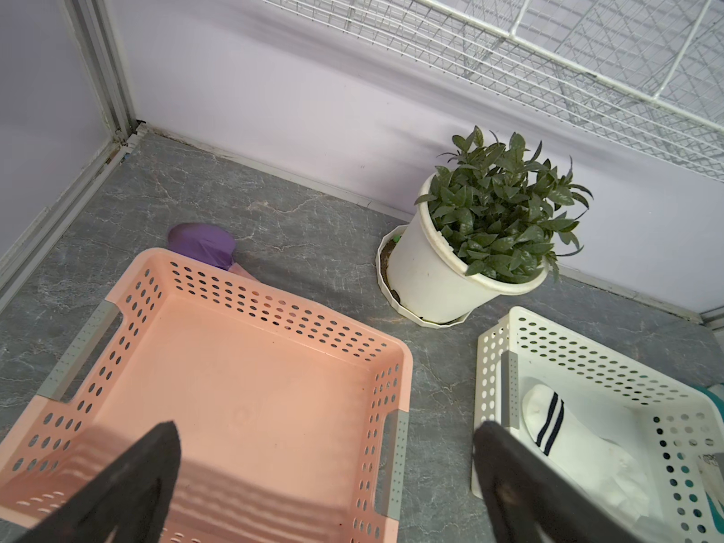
1. L/R offset to the plant pot at column 438, row 295 from the tips? Answer in mm. Just the number. Positive means right.
148
2. By how much, and which way, is the potted plant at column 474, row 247 off to the side of the gripper? Answer in mm. Just the number. Count right as positive.
164
3. State the lateral offset of the pink basket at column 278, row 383 with respect to the gripper tips. Answer in mm. Just the number. Use signs: + is right.
-48
